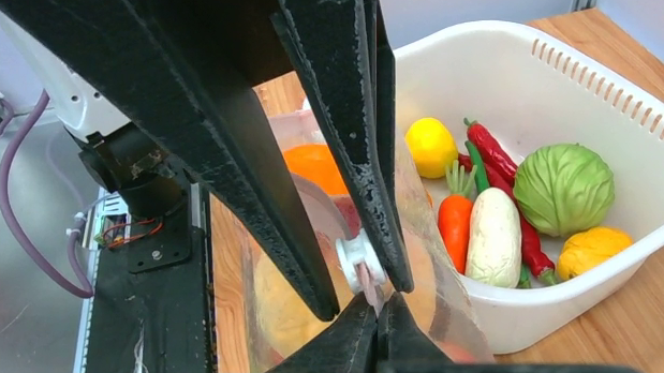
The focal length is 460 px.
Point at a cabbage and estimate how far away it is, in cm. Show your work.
Location: (563, 176)
Endpoints: (514, 190), (614, 190)
Span in the image = 614 - 514 = 100 px
Real span ≈ 9.7 cm
Distance from the camera = focal length * real span / span in the image = 460 * 9.7 / 100 = 44.6 cm
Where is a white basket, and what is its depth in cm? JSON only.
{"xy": [488, 71], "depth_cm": 55.5}
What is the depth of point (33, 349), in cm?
46.5
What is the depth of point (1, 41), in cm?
64.5
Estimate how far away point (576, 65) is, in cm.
47.5
